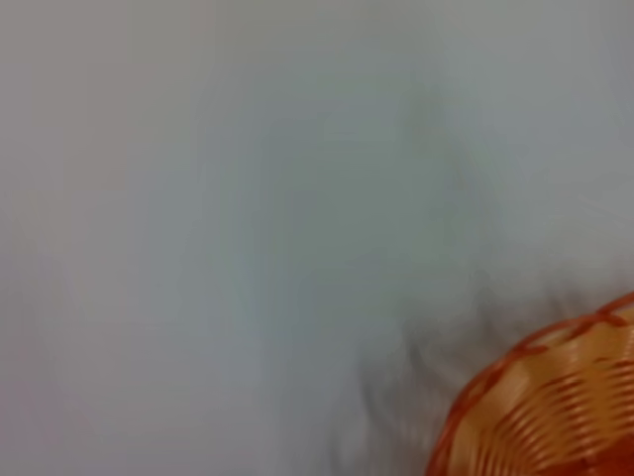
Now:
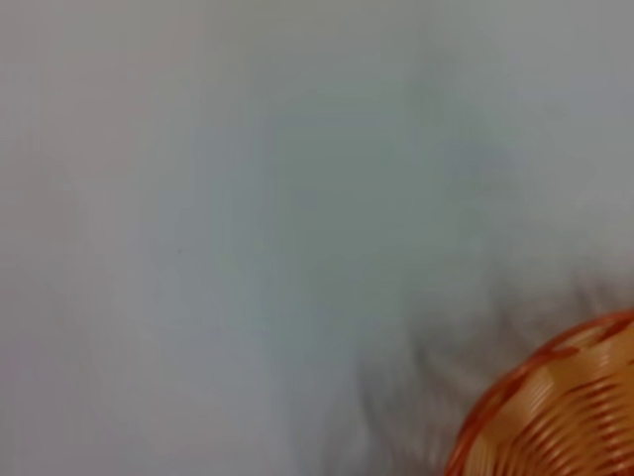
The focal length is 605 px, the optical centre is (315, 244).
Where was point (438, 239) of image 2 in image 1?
[429, 252]
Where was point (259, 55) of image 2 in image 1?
[272, 93]
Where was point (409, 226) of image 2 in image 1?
[404, 241]
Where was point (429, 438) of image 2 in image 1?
[422, 427]
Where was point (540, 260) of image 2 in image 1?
[517, 270]
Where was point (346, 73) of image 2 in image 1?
[348, 109]
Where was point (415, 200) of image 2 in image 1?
[409, 219]
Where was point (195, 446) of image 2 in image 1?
[217, 435]
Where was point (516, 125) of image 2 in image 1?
[496, 154]
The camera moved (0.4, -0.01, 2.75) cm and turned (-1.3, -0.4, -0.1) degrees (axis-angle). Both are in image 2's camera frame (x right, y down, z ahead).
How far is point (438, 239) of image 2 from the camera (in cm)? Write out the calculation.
In image 1: (429, 252)
Lens distortion: small
Corrected for the turn = (429, 252) rotated by (1.3, 0.4, 0.1) degrees = (433, 238)
Parallax in x = 433 − 438 = -5 px, too small to triangulate
Depth by eye ≈ 18.8 cm
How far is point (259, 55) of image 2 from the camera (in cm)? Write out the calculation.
In image 1: (272, 93)
Lens distortion: small
Corrected for the turn = (272, 93) rotated by (1.3, 0.4, 0.1) degrees = (276, 78)
Parallax in y = 78 − 55 = 23 px
Pixels from centre = 78 − 244 = -166 px
Depth = (focal length × move down − pixels from centre × move ahead) ÷ parallax = (605 × (-0.01) − (-166) × 2.75) ÷ 23 = (-6.05 − (-456.5)) ÷ 23 = 450.45 ÷ 23 = 19.6 cm
